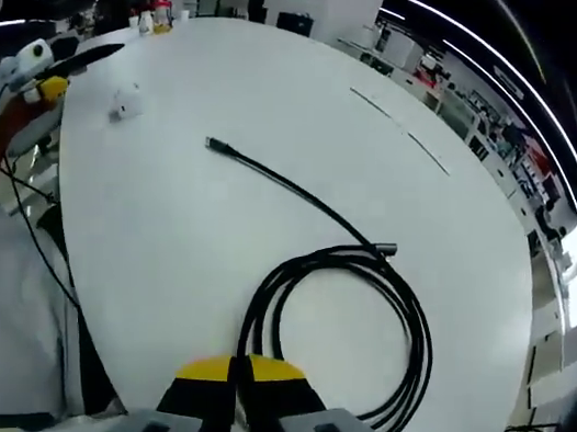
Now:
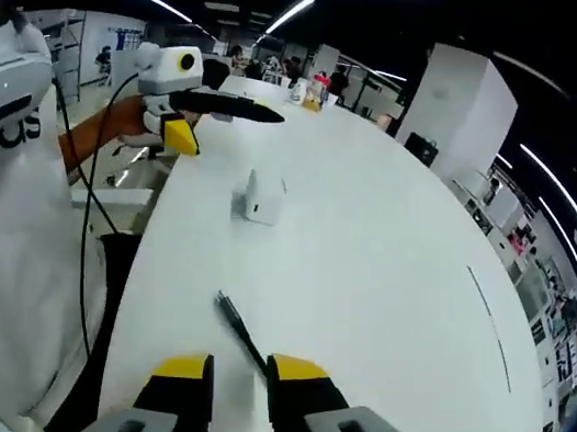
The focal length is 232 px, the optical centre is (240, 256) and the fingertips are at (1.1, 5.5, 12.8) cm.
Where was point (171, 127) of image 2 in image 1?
[47, 84]
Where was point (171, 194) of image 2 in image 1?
[67, 146]
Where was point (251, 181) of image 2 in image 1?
[116, 97]
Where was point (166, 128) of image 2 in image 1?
[43, 88]
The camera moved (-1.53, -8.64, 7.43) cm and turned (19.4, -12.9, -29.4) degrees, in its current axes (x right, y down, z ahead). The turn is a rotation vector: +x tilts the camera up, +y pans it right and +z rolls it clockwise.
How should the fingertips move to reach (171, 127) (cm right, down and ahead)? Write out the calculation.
In image 1: (47, 84)
Lens distortion: too large to triangulate
Depth ≈ 18.7 cm
Right of the camera ≈ -6.4 cm
Down from the camera ≈ -12.1 cm
From the fingertips = (right, down, depth) − fingertips = (-6.4, -12.1, 18.7) − (1.1, 5.5, 12.8) = (-7.5, -17.6, 5.9) cm
Between the fingers? no
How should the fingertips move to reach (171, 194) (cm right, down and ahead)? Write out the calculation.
In image 1: (67, 146)
Lens distortion: too large to triangulate
Depth ≈ 23.0 cm
Right of the camera ≈ -7.2 cm
Down from the camera ≈ -6.5 cm
From the fingertips = (right, down, depth) − fingertips = (-7.2, -6.5, 23.0) − (1.1, 5.5, 12.8) = (-8.3, -12.0, 10.2) cm
Between the fingers? no
